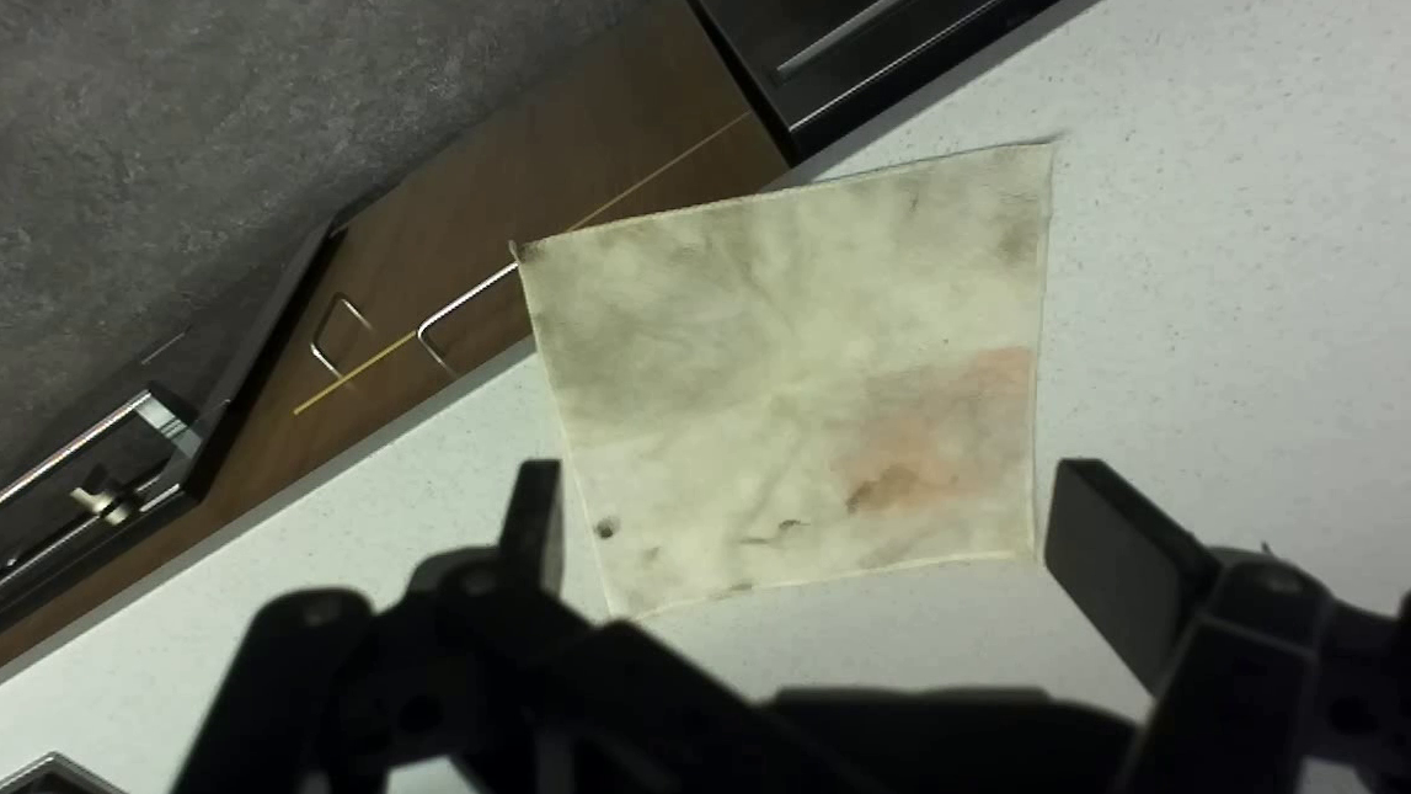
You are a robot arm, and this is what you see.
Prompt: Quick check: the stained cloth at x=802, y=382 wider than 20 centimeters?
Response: yes

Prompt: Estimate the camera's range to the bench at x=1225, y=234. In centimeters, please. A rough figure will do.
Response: around 51 centimeters

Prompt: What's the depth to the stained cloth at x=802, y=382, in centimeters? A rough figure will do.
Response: around 55 centimeters

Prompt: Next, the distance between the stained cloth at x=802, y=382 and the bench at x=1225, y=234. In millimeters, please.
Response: around 247 millimeters

